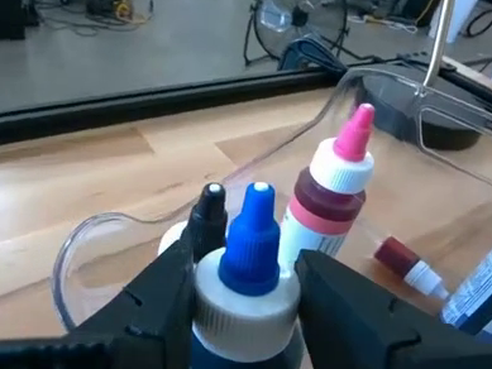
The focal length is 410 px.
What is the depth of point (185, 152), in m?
0.373
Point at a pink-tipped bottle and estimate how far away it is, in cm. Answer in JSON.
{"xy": [333, 193], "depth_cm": 19.5}
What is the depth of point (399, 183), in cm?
40.7
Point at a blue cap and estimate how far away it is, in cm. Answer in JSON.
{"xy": [249, 233], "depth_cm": 8.7}
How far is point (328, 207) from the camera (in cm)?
19.7
